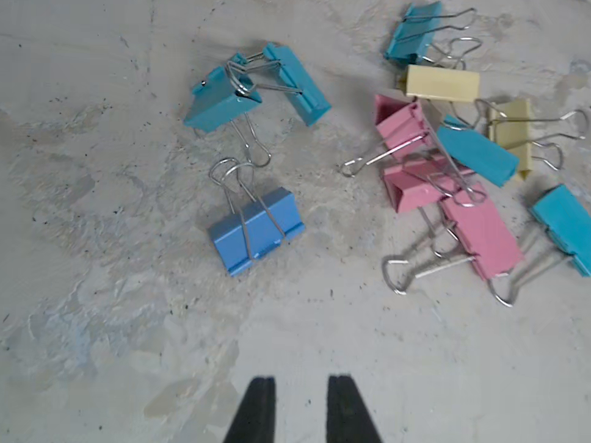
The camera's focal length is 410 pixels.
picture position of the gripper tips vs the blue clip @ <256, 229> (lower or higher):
lower
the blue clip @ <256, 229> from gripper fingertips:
0.140 metres
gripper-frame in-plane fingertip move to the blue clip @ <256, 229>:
0.027 metres to the left, 0.047 metres down
